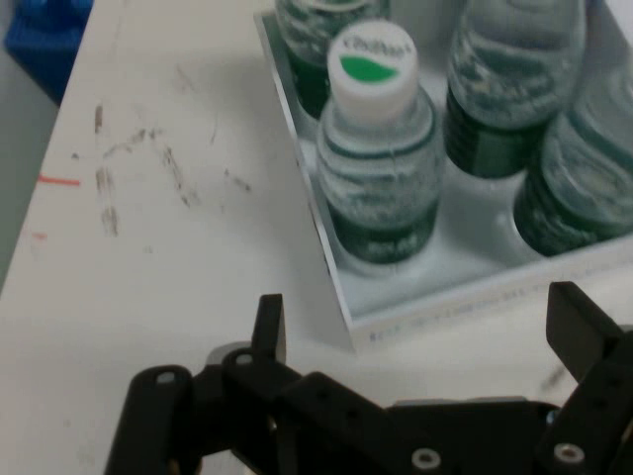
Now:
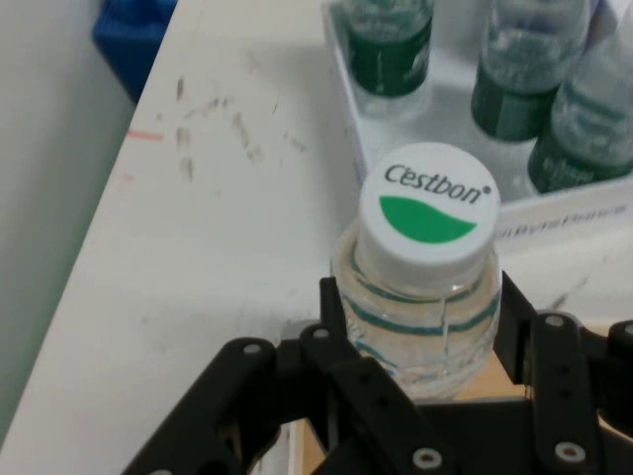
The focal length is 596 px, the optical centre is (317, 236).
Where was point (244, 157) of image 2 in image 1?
[178, 202]
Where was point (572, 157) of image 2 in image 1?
[568, 214]
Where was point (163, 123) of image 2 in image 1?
[80, 164]
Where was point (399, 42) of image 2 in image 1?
hidden
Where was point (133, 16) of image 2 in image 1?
[49, 23]
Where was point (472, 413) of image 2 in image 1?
on the gripper
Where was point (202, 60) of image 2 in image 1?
[123, 82]
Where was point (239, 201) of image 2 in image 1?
[174, 258]
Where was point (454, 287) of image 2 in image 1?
out of view
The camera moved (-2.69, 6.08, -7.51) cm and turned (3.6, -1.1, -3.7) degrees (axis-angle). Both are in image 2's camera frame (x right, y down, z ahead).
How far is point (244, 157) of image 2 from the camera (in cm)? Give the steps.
In image 1: (178, 202)
Lens distortion: small
Corrected for the turn = (178, 202) rotated by (-3.6, 1.1, 3.7) degrees = (192, 231)
Shift in y = 231 - 157 = 74 px
Pixels from centre = 231 - 236 = -5 px
Depth = (focal length · move down - pixels from centre · move ahead) / shift = (596 · 6.08 - (-5) · (-7.51)) / 74 = (3623.68 - 37.55) / 74 = 3586.13 / 74 = 48.5 cm
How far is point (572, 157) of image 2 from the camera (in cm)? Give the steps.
In image 1: (568, 214)
Lens distortion: small
Corrected for the turn = (568, 214) rotated by (-3.6, 1.1, 3.7) degrees = (581, 268)
Shift in y = 268 - 157 = 111 px
Pixels from centre = 268 - 236 = 32 px
Depth = (focal length · move down - pixels from centre · move ahead) / shift = (596 · 6.08 - 32 · (-7.51)) / 111 = (3623.68 - (-240.32)) / 111 = 3864 / 111 = 34.8 cm
